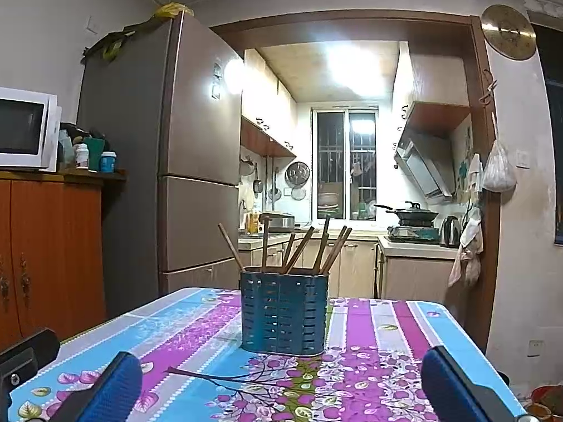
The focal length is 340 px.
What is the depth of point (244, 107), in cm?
224.5
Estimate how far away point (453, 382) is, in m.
0.092
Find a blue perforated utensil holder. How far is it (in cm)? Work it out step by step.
Location: (284, 309)
Endpoints: (241, 312), (326, 312)
Size in pixels = 326 - 241 = 85 px
Physical size ≈ 14.3 cm
Depth = focal length * physical size / size in pixels = 340 * 14.3 / 85 = 57.2 cm
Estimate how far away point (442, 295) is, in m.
1.821
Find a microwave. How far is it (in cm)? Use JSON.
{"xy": [15, 136], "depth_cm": 72.3}
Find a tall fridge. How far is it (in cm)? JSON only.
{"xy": [161, 103], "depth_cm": 112.5}
